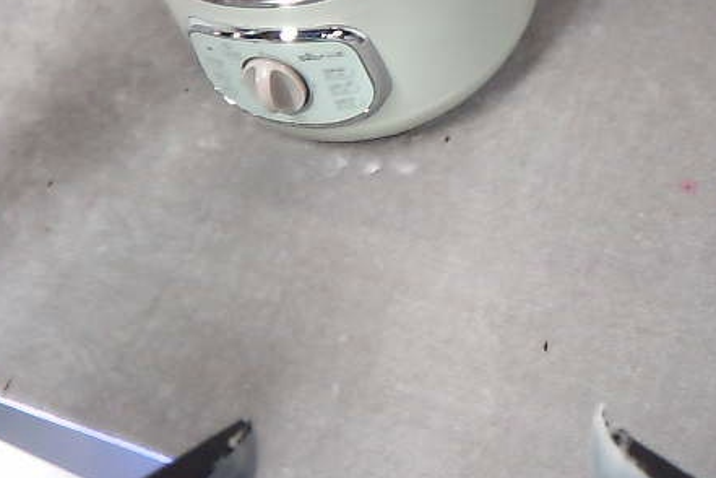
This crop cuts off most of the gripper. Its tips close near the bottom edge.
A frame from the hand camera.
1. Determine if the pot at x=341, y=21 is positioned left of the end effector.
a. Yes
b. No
a.
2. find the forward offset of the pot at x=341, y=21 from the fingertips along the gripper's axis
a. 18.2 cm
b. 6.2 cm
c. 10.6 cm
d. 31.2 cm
d.
